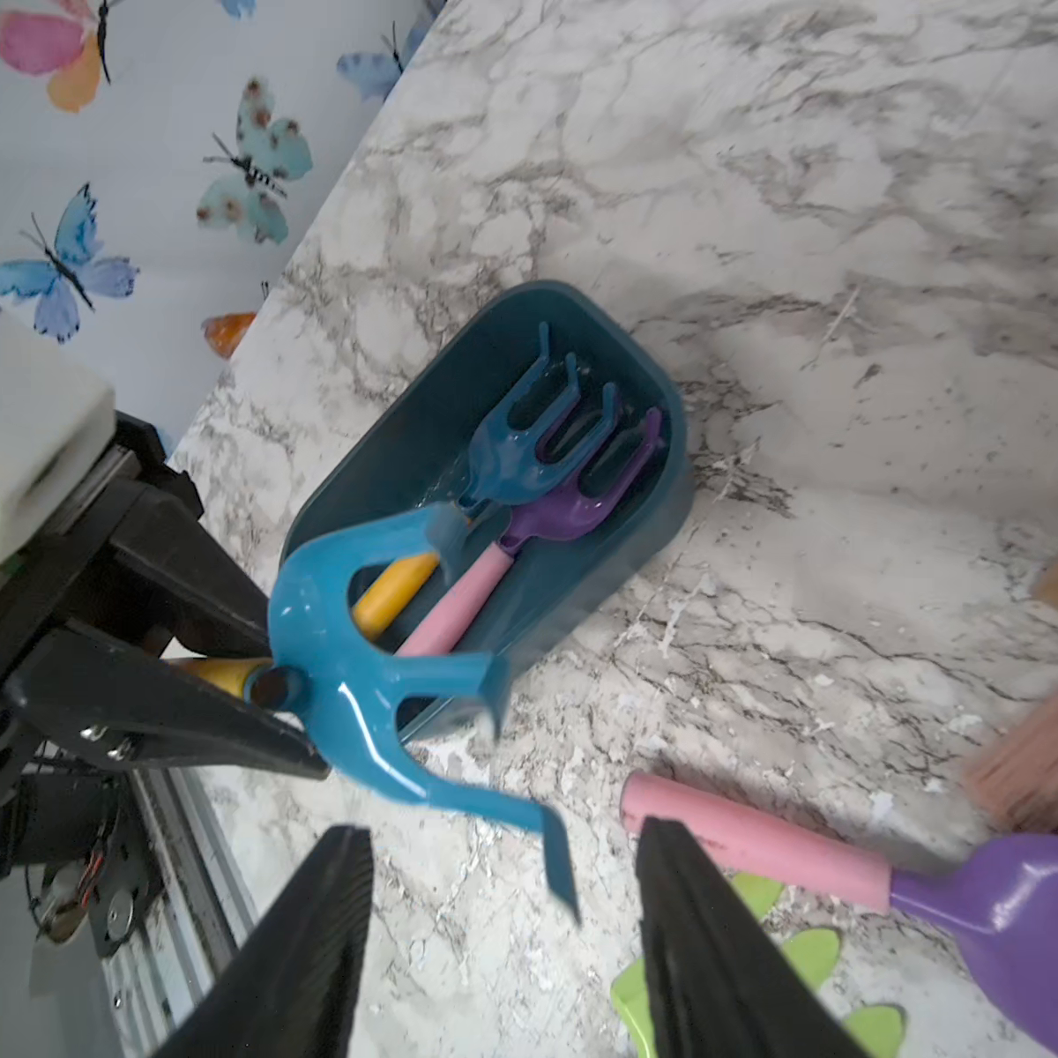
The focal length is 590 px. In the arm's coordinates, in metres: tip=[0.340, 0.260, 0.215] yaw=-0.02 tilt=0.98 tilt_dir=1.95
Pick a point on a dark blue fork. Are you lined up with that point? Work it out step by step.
Dark blue fork: pixel (495, 458)
Spot straight below the gripper: (719, 829)
Offset right in the image ≈ -0.097 m
Offset up in the image ≈ 0.181 m
Image right, in the arm's axes = (cos(yaw), sin(yaw)) = (cos(-0.02), sin(-0.02)) = (1.000, -0.020)
Image up, in the arm's axes = (-sin(yaw), cos(yaw)) = (0.020, 1.000)
Move = offset right · image right + offset up · image up = -0.097 · (1.000, -0.020) + 0.181 · (0.020, 1.000) = (-0.093, 0.183) m
New position = tip + move = (0.340, 0.260) + (-0.093, 0.183) = (0.247, 0.443) m
Length of the move = √((-0.093)² + 0.183²) = 0.205 m
Lined up (within 0.02 m)? 0.205 ≥ 0.02, so no
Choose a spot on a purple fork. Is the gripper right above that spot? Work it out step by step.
Purple fork: pixel (562, 513)
Spot straight below the gripper: (719, 829)
Offset right in the image ≈ -0.062 m
Offset up in the image ≈ 0.146 m
Image right, in the arm's axes = (cos(yaw), sin(yaw)) = (cos(-0.02), sin(-0.02)) = (1.000, -0.020)
Image up, in the arm's axes = (-sin(yaw), cos(yaw)) = (0.020, 1.000)
Move = offset right · image right + offset up · image up = -0.062 · (1.000, -0.020) + 0.146 · (0.020, 1.000) = (-0.059, 0.147) m
New position = tip + move = (0.340, 0.260) + (-0.059, 0.147) = (0.281, 0.407) m
Length of the move = √((-0.059)² + 0.147²) = 0.158 m
Lined up (within 0.02 m)? 0.158 ≥ 0.02, so no
